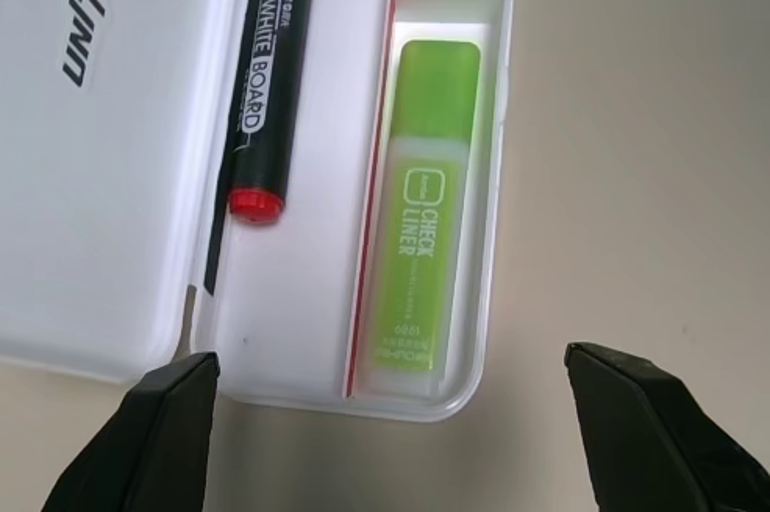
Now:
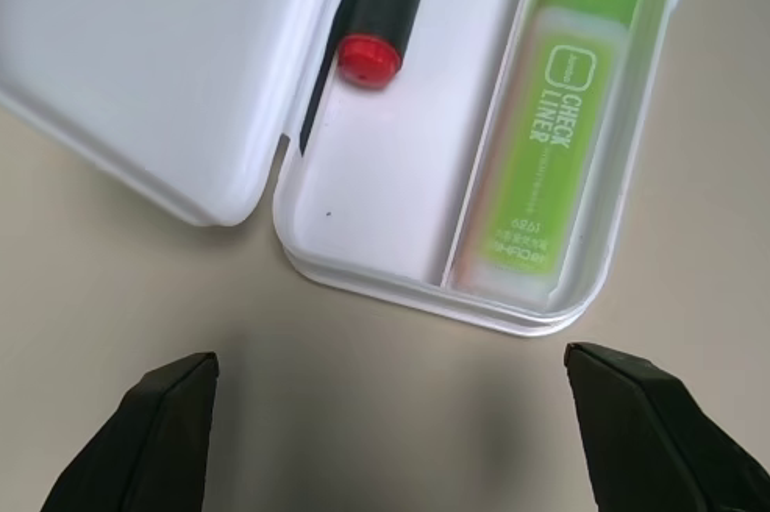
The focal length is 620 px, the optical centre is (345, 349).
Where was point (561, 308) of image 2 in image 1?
[451, 395]
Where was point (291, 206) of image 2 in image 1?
[210, 340]
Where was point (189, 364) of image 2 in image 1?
on the gripper
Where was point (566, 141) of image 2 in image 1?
[430, 251]
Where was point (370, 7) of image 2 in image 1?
[247, 163]
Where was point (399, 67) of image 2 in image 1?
[283, 204]
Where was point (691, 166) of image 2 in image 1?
[549, 246]
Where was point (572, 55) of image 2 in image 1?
[424, 175]
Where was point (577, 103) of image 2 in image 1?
[434, 216]
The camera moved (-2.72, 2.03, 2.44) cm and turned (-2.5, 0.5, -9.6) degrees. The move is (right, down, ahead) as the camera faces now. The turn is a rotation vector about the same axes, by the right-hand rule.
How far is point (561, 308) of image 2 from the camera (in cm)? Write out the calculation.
Same point in image 1: (451, 395)
Lens distortion: small
With the camera's turn undone = (451, 395) rotated by (2.5, -0.5, 9.6) degrees = (438, 384)
Disparity in x = 438 - 561 = -123 px
Pixels from centre = 438 - 345 = 93 px
Depth = (focal length * move right - pixels from centre * move ahead) / disparity = (620 * (-2.72) - 93 * 2.44) / (-123) = (-1686.4 - 226.92) / (-123) = -1913.32 / (-123) = 15.6 cm
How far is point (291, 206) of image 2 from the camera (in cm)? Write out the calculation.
Same point in image 1: (210, 340)
Lens distortion: small
With the camera's turn undone = (210, 340) rotated by (2.5, -0.5, 9.6) degrees = (210, 290)
Disparity in y = 290 - 206 = 84 px
Pixels from centre = 290 - 349 = -59 px
Depth = (focal length * move down - pixels from centre * move ahead) / disparity = (620 * 2.03 - (-59) * 2.44) / 84 = (1258.6 - (-143.96)) / 84 = 1402.56 / 84 = 16.7 cm
